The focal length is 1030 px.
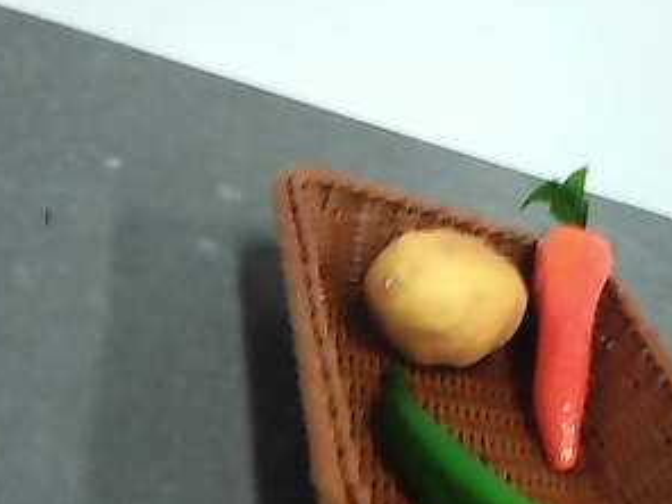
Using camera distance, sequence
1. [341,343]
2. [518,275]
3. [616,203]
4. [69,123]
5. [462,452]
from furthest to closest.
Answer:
1. [616,203]
2. [69,123]
3. [518,275]
4. [341,343]
5. [462,452]

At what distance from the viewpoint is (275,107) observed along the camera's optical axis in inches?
30.37

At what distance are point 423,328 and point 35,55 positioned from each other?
354 millimetres

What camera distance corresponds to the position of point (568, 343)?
47.9 centimetres

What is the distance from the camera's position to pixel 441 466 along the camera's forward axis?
1.264ft

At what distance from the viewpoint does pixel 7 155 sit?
554 millimetres

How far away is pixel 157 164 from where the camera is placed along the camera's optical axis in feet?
2.006

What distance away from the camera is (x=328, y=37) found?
78.4cm

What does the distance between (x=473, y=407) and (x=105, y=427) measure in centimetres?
16.9

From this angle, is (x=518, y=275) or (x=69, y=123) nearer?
(x=518, y=275)

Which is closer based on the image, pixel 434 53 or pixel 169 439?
pixel 169 439

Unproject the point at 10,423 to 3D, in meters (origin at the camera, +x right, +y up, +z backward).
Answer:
(-0.114, -0.061, -0.376)

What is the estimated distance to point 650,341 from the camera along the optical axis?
1.598 feet

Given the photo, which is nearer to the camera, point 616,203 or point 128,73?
point 128,73

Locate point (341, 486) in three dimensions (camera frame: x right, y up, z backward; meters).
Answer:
(0.001, -0.071, -0.309)

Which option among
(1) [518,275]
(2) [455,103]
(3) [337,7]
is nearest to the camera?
(1) [518,275]

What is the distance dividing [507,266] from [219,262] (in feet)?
0.485

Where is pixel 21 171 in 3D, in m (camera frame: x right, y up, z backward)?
(-0.155, 0.039, -0.544)

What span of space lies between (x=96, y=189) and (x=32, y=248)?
0.079 metres

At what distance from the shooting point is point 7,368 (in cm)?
40.3

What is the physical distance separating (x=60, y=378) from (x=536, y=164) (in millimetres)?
550

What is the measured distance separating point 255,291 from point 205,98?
24.6 centimetres

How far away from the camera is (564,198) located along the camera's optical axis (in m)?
0.553
